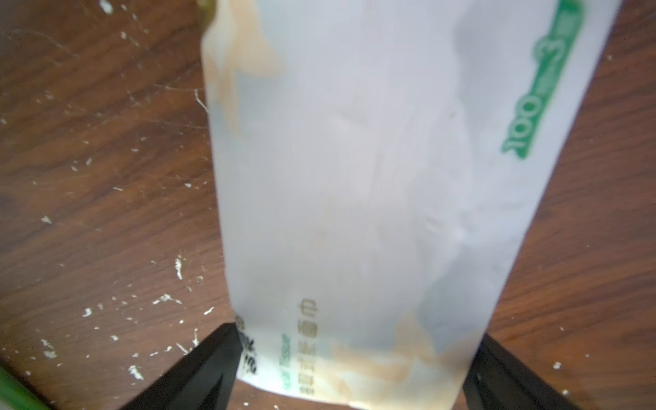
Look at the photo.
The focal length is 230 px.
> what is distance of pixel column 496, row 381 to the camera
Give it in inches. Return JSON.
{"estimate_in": 2.8}
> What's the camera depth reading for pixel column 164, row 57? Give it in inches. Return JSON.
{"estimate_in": 4.1}
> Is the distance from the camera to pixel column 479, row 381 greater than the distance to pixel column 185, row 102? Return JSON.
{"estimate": false}
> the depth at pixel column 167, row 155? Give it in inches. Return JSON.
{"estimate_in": 4.7}
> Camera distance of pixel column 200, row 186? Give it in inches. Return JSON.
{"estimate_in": 4.8}
